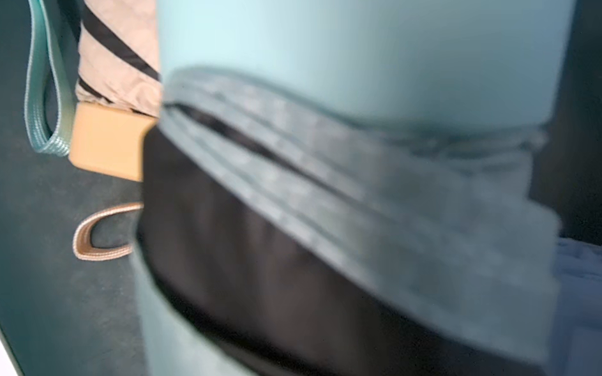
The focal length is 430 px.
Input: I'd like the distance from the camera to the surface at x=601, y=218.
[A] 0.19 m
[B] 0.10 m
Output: [A] 0.19 m
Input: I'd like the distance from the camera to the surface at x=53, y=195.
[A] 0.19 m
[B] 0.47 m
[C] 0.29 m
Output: [A] 0.19 m
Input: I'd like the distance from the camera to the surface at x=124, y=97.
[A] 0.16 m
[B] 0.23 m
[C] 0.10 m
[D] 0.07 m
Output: [A] 0.16 m
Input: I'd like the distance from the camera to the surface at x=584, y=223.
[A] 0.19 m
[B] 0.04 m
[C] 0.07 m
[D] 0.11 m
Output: [A] 0.19 m
